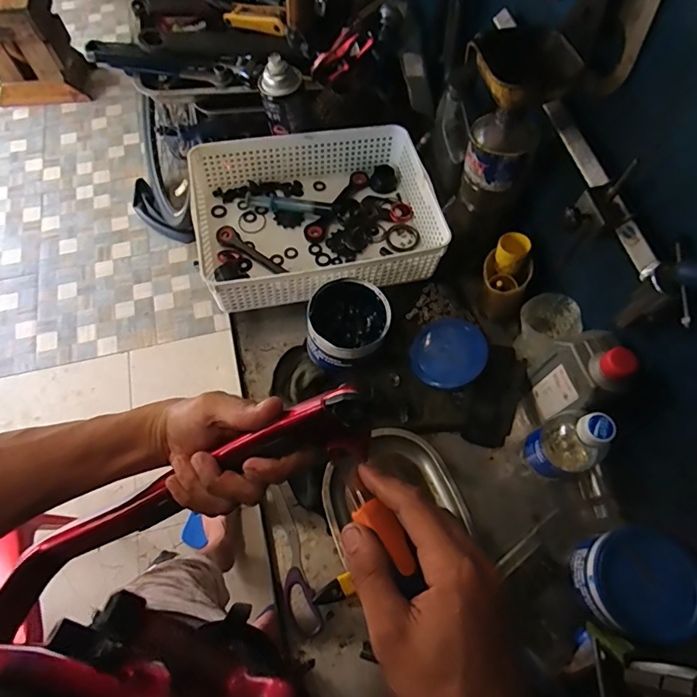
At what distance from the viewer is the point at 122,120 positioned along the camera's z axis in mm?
2123

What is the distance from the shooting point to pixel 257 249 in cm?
69.0

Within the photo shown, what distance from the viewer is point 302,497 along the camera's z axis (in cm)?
56.3

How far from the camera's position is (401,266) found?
24.77 inches

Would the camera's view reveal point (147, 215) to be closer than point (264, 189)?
No

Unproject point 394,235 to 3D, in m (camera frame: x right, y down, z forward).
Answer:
(0.070, -0.174, 0.719)

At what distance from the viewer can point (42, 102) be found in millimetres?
2119

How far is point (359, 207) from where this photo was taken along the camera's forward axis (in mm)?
724

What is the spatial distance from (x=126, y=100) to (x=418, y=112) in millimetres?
1988

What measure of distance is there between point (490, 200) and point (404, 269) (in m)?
0.138

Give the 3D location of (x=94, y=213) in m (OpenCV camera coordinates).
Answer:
(-1.014, -0.541, 1.869)

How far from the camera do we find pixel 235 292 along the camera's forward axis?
59.1 cm

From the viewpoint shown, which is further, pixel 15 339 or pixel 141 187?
pixel 141 187

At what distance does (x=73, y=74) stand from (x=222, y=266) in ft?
6.976

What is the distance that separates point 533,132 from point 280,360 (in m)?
0.407

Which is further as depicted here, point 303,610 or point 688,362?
point 303,610

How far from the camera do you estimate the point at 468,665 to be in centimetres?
22.2

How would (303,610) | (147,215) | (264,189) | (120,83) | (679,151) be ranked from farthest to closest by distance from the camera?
(120,83), (147,215), (264,189), (303,610), (679,151)

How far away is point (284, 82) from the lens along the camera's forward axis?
653 millimetres

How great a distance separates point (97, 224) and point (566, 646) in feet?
6.525

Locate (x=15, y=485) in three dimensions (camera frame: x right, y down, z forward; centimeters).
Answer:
(-25.3, 10.5, 35.6)

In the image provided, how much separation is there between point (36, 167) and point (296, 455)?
7.393 feet

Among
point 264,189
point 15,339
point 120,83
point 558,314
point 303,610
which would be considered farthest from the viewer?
point 120,83
